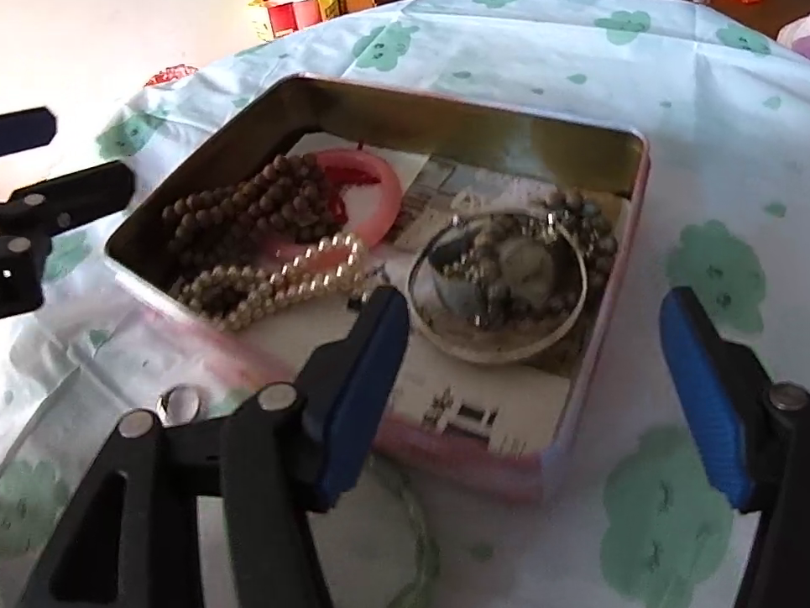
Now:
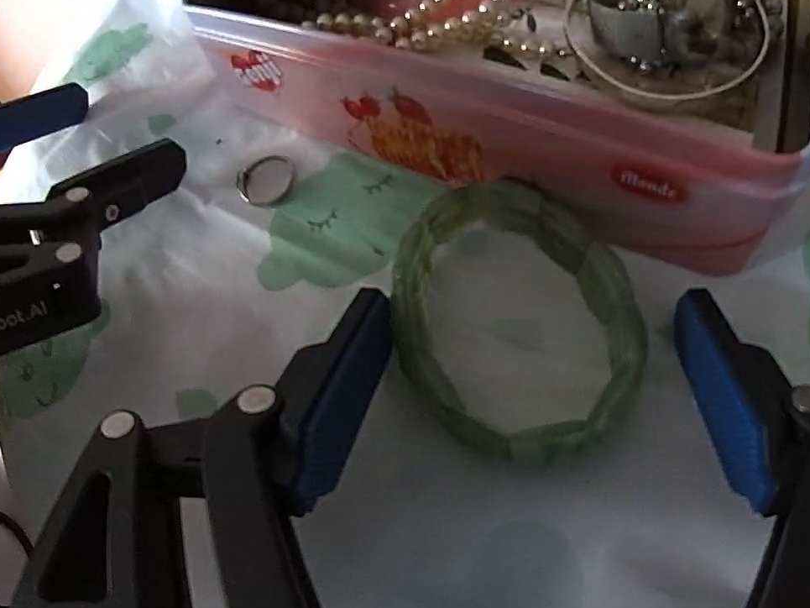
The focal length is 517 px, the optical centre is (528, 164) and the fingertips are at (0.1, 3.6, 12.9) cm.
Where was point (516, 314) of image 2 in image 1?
[358, 531]
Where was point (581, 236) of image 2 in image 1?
[399, 485]
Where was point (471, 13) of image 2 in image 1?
[333, 272]
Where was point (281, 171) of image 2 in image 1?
[191, 398]
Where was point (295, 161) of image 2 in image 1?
[202, 391]
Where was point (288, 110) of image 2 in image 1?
[194, 347]
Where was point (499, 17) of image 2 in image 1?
[356, 277]
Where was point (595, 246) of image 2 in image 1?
[410, 490]
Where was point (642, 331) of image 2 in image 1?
[436, 558]
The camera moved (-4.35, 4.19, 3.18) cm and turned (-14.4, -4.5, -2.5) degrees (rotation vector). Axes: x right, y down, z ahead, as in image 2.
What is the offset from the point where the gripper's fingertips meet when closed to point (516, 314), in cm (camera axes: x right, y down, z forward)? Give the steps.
Same point in image 1: (358, 531)
Lens distortion: too large to triangulate
Estimated depth ≈ 12.2 cm
Right of the camera = (x - centre x) · depth / focal length = (516 - 528) · 12.2 / 517 = -0.3 cm
Down from the camera = (y - centre y) · depth / focal length = (314 - 164) · 12.2 / 517 = 3.5 cm
From the fingertips = (right, down, depth) - fingertips = (-0.3, 3.5, 12.2) - (0.1, 3.6, 12.9) = (-0.4, -0.1, -0.7) cm
Between the fingers? yes
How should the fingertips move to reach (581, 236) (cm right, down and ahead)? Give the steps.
Same point in image 1: (399, 485)
Lens distortion: too large to triangulate
Estimated depth ≈ 12.4 cm
Right of the camera = (x - centre x) · depth / focal length = (581 - 528) · 12.4 / 517 = 1.3 cm
Down from the camera = (y - centre y) · depth / focal length = (236 - 164) · 12.4 / 517 = 1.7 cm
From the fingertips = (right, down, depth) - fingertips = (1.3, 1.7, 12.4) - (0.1, 3.6, 12.9) = (1.2, -1.9, -0.5) cm
Between the fingers? no
